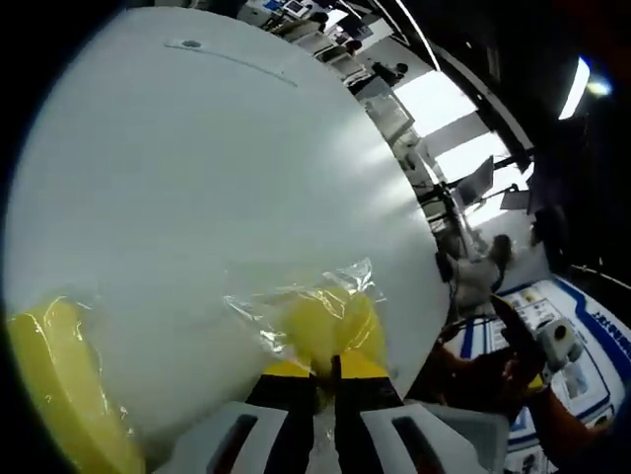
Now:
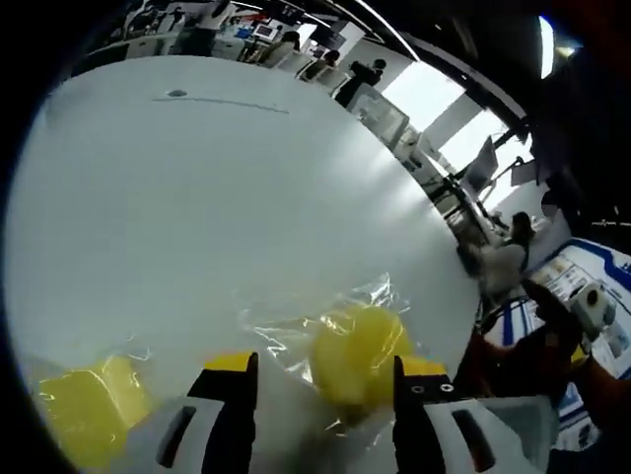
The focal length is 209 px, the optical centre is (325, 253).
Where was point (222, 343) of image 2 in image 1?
[193, 307]
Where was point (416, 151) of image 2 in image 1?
[413, 153]
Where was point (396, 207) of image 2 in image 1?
[386, 201]
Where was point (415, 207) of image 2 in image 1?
[403, 205]
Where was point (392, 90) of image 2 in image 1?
[404, 91]
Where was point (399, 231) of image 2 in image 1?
[385, 225]
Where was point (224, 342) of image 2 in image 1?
[195, 306]
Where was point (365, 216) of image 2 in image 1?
[355, 203]
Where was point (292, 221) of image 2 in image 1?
[284, 192]
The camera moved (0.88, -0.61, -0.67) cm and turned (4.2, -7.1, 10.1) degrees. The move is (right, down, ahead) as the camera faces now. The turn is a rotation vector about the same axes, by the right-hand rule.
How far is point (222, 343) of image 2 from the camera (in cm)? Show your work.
Match in image 1: (193, 307)
Lens distortion: too large to triangulate
Depth ~ 11.2 cm
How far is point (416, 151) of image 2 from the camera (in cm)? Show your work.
Match in image 1: (413, 153)
Lens distortion: too large to triangulate
Depth ~ 169.5 cm
